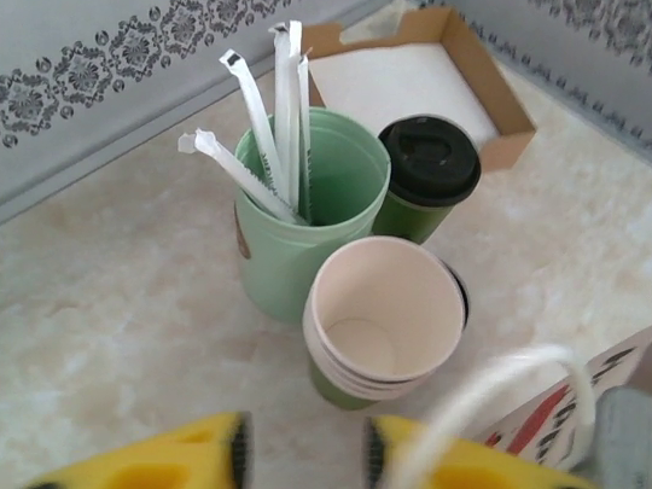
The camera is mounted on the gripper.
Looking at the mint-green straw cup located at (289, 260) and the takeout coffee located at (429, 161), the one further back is the takeout coffee.
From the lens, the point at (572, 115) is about 605mm away.
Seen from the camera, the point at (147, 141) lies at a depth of 512mm.
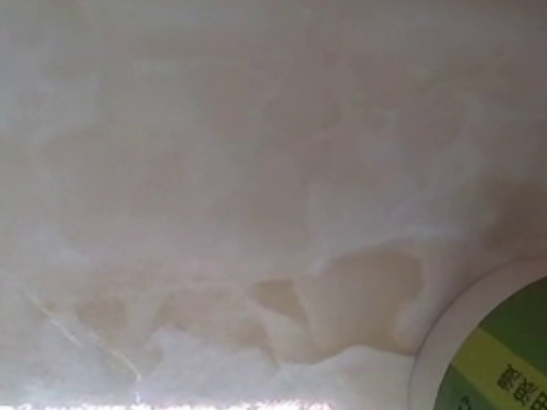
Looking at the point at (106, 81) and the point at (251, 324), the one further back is the point at (251, 324).
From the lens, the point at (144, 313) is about 162mm away.
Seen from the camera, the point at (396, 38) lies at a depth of 165mm.
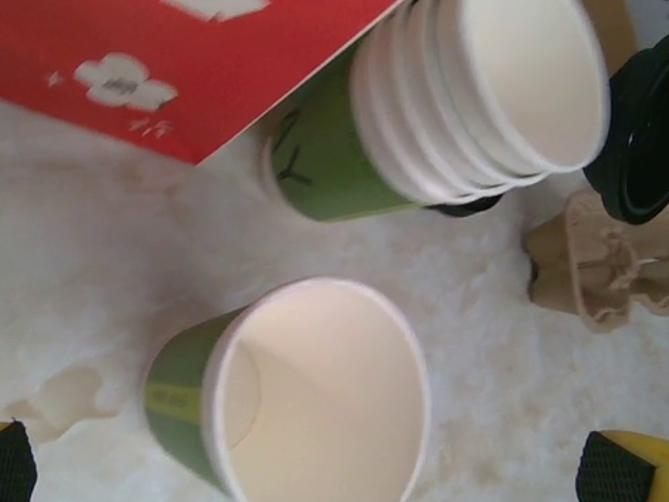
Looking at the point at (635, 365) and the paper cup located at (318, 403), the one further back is the point at (635, 365).
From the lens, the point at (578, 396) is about 464mm away.
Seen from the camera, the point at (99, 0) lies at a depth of 171mm.
